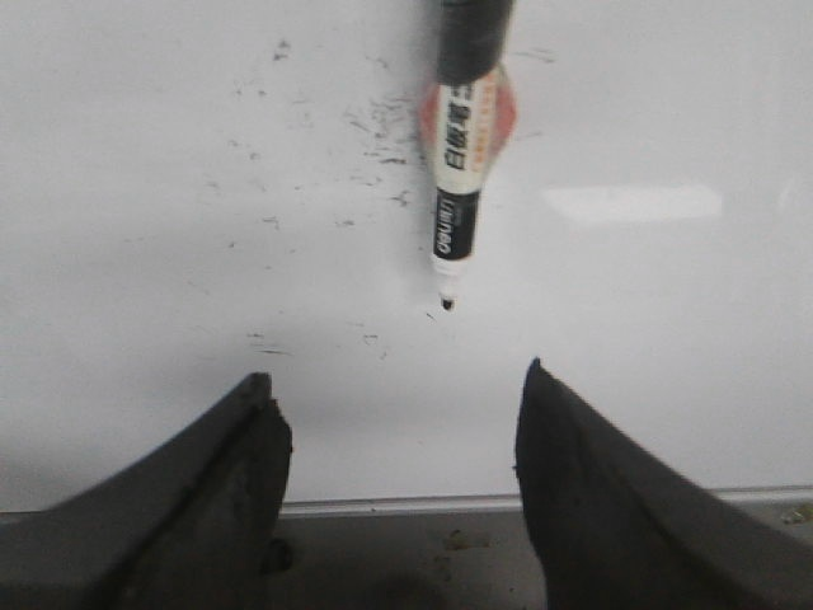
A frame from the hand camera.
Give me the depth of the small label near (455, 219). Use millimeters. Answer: 195 millimeters.
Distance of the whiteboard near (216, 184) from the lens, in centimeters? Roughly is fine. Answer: 22 centimeters.
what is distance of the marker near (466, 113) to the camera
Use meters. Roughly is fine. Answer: 0.17 meters.
